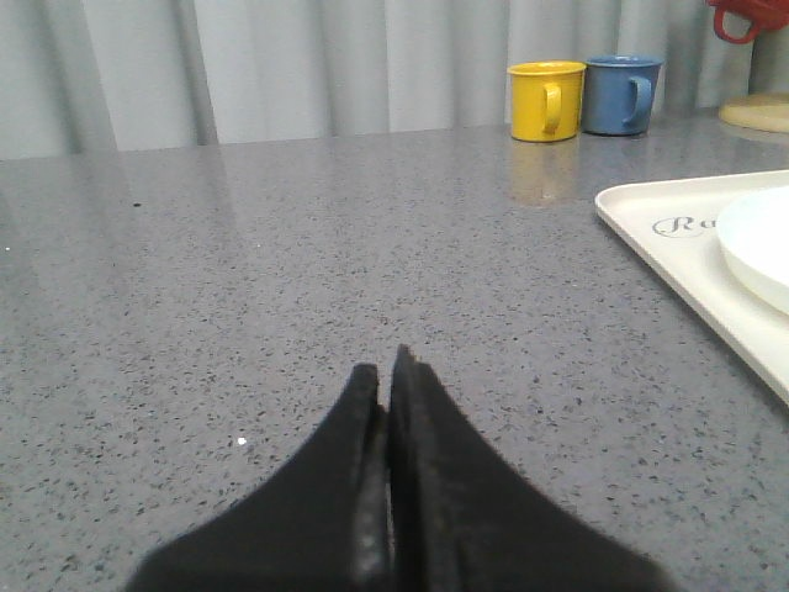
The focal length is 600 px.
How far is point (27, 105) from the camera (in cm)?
67.0
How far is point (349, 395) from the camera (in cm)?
10.7
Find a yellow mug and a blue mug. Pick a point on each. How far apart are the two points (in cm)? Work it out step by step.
Yellow mug: at (546, 86), depth: about 57.8 cm
Blue mug: at (620, 83), depth: about 58.2 cm
Offset in the image plane: about 7.1 cm
Depth offset = 58.2 - 57.8 = 0.4 cm
Distance = sqrt(offset in the image plane^2 + depth offset^2) = sqrt(7.1^2 + 0.4^2) = 7.1 cm
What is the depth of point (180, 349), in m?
0.29
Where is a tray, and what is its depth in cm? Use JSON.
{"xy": [663, 218], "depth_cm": 39.7}
